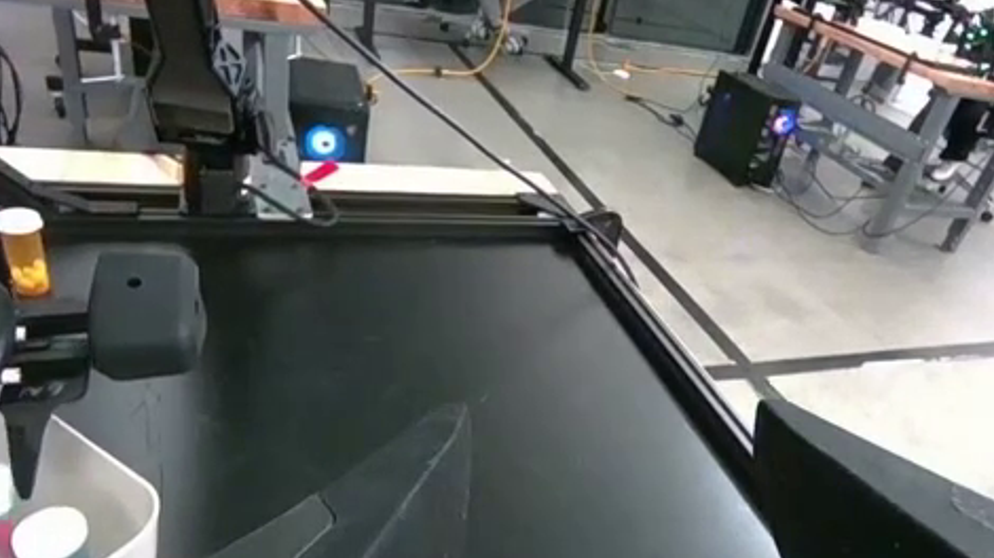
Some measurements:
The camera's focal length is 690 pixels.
Question: Alignment to the white cap seen at (47, 535), two components please: lateral and vertical. Give it in centimeters.
Answer: left by 23.8 centimetres, down by 14.0 centimetres

Question: Where along the depth axis is the white cap seen at (47, 535), counting from the camera (centimeters)?
Answer: 30.0 centimetres

